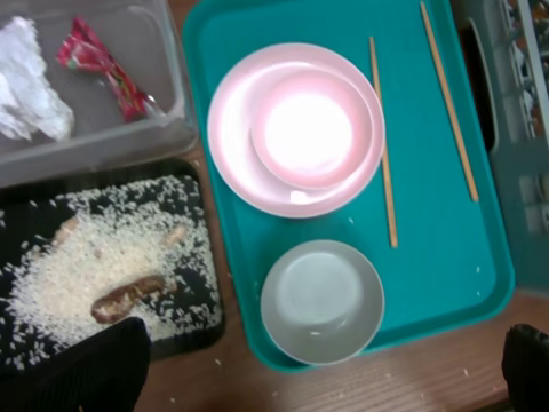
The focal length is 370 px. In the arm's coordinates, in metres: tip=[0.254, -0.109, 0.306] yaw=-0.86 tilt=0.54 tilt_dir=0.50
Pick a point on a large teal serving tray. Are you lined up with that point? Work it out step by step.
Large teal serving tray: pixel (447, 279)
Where the gripper would land: (292, 259)
Offset right in the image ≈ 0.176 m
Offset up in the image ≈ -0.025 m
Image right, in the arm's axes = (cos(yaw), sin(yaw)) = (cos(-0.86), sin(-0.86)) = (0.652, -0.758)
Image up, in the arm's axes = (-sin(yaw), cos(yaw)) = (0.758, 0.652)
Move = offset right · image right + offset up · image up = 0.176 · (0.652, -0.758) + (-0.025) · (0.758, 0.652) = (0.096, -0.150) m
Target = tip + move = (0.254, -0.109) + (0.096, -0.150) = (0.350, -0.259) m
Distance to move = √(0.096² + (-0.150)²) = 0.178 m
Lined up (within 0.02 m)? 0.178 ≥ 0.02, so no
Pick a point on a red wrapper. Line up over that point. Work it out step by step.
Red wrapper: pixel (84, 55)
Where the gripper would land: (292, 259)
Offset right in the image ≈ -0.209 m
Offset up in the image ≈ 0.201 m
Image right, in the arm's axes = (cos(yaw), sin(yaw)) = (cos(-0.86), sin(-0.86)) = (0.652, -0.758)
Image up, in the arm's axes = (-sin(yaw), cos(yaw)) = (0.758, 0.652)
Move = offset right · image right + offset up · image up = -0.209 · (0.652, -0.758) + 0.201 · (0.758, 0.652) = (0.016, 0.289) m
Target = tip + move = (0.254, -0.109) + (0.016, 0.289) = (0.270, 0.180) m
Distance to move = √(0.016² + 0.289²) = 0.289 m
Lined up to begin with (within 0.02 m)? 0.289 ≥ 0.02, so no
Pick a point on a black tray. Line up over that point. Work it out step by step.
Black tray: pixel (31, 221)
Where the gripper would land: (292, 259)
Offset right in the image ≈ -0.267 m
Offset up in the image ≈ 0.037 m
Image right, in the arm's axes = (cos(yaw), sin(yaw)) = (cos(-0.86), sin(-0.86)) = (0.652, -0.758)
Image up, in the arm's axes = (-sin(yaw), cos(yaw)) = (0.758, 0.652)
Move = offset right · image right + offset up · image up = -0.267 · (0.652, -0.758) + 0.037 · (0.758, 0.652) = (-0.146, 0.227) m
Target = tip + move = (0.254, -0.109) + (-0.146, 0.227) = (0.108, 0.118) m
Distance to move = √((-0.146)² + 0.227²) = 0.270 m
Lined up to begin with (within 0.02 m)? 0.270 ≥ 0.02, so no
